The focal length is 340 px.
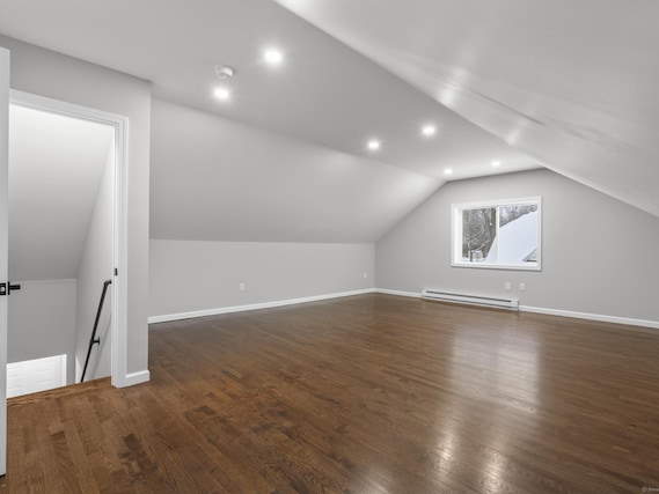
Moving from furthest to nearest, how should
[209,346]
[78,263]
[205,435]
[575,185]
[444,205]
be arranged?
[444,205] > [575,185] > [78,263] > [209,346] > [205,435]

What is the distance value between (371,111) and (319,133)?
91 cm

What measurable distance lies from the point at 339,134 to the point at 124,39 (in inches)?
97.3

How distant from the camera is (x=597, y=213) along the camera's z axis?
17.3ft

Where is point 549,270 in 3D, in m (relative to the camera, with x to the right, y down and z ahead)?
(3.74, 0.39, 5.74)

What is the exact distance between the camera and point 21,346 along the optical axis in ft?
15.1

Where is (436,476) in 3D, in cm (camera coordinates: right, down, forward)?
(54, 115, 170)

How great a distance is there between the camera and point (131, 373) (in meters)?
2.84

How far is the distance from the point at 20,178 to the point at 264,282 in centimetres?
367

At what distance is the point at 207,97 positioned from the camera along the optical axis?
3288 millimetres

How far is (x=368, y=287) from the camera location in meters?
8.29

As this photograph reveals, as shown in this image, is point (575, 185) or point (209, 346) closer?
point (209, 346)

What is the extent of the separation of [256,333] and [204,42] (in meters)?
3.30

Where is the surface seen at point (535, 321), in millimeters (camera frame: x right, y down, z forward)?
(3181, 1143, 5206)

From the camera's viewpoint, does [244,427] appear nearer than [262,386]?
Yes

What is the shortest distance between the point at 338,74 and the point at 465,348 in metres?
3.13

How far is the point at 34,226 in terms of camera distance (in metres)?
3.83

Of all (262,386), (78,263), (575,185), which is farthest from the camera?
(575,185)

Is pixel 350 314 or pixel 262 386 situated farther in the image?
pixel 350 314

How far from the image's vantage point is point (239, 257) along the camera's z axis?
5.90m

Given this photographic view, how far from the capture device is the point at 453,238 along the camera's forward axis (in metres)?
6.94

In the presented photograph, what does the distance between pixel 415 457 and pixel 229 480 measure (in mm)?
978

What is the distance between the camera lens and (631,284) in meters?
4.98
